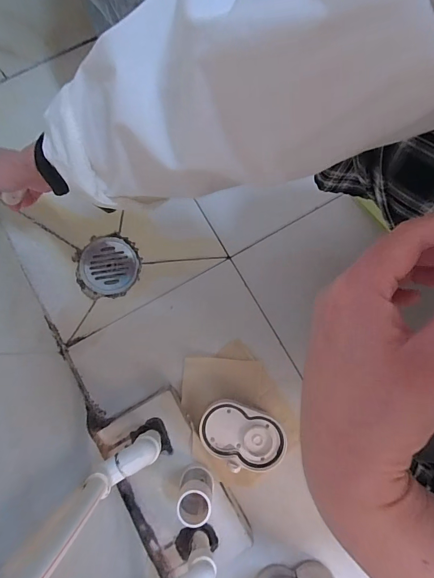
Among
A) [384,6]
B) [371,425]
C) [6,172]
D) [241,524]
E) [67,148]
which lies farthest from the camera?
[241,524]

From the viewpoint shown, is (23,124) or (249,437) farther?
(23,124)

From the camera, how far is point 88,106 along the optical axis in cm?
24.0

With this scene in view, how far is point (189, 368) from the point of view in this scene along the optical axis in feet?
1.777

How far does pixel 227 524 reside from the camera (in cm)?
47.7

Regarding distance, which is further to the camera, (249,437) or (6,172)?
(249,437)

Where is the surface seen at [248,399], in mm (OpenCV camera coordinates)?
(49, 173, 544)

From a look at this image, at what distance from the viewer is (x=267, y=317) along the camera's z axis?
0.570 metres

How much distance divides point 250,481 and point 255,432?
8.2cm

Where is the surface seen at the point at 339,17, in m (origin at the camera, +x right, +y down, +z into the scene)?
(0.041, -0.091, 0.116)

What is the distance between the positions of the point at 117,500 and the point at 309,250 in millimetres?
453

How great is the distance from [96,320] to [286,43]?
500 millimetres

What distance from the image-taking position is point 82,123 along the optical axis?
0.252 m

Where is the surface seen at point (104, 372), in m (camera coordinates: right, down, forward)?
(-0.176, 0.131, 0.544)

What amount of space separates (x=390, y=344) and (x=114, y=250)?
0.507 meters

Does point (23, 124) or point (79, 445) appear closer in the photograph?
point (79, 445)

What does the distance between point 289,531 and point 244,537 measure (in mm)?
75

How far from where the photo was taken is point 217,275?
0.577m

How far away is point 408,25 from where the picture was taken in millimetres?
113

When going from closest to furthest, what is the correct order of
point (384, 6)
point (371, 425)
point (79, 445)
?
point (384, 6) → point (371, 425) → point (79, 445)

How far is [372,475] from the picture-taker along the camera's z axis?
13.0cm

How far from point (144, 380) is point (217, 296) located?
6.95 inches

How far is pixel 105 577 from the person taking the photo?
35.6cm
